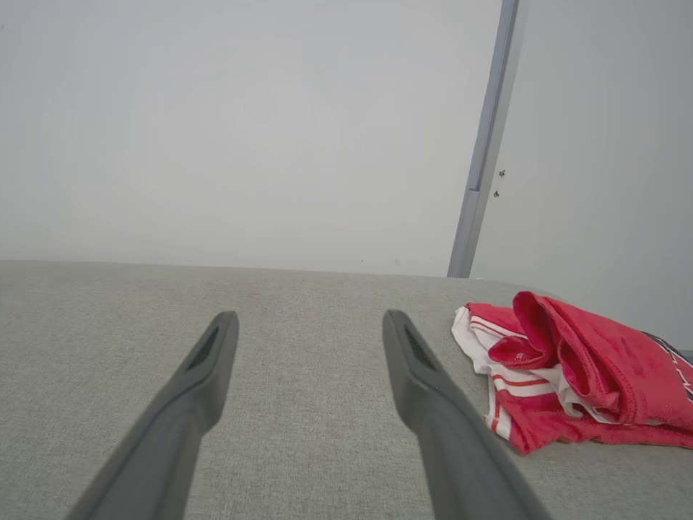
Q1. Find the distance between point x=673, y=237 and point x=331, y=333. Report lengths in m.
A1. It comes to 0.799 m.

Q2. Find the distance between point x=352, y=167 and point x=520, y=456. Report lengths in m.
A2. It comes to 0.483 m.

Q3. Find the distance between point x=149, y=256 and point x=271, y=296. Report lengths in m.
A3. It comes to 0.386 m.

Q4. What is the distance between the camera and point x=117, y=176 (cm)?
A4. 58.7 cm or so.

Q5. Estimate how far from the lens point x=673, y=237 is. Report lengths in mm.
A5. Roughly 775 mm.

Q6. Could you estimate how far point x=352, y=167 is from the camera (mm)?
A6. 622 mm.

